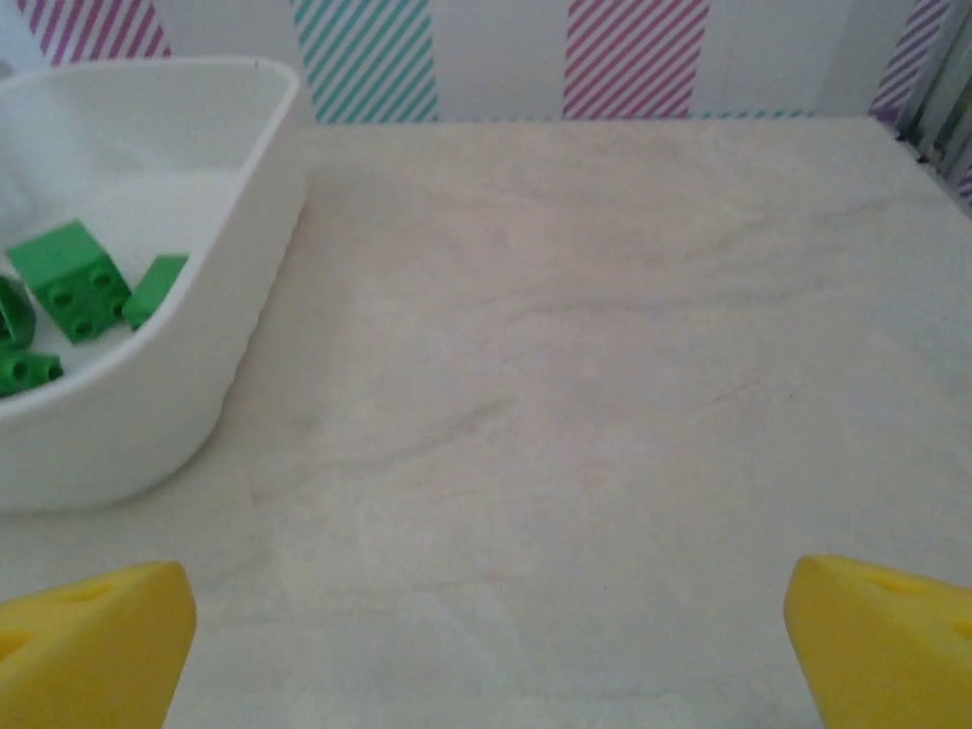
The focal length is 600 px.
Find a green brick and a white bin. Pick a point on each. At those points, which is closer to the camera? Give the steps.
Green brick: pixel (63, 265), depth: about 24.0 cm
White bin: pixel (173, 155), depth: about 33.4 cm
Comparison: 24.0 < 33.4
Closer to the camera: green brick
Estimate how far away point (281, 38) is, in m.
0.388
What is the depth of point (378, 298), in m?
0.275
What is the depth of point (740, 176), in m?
0.340
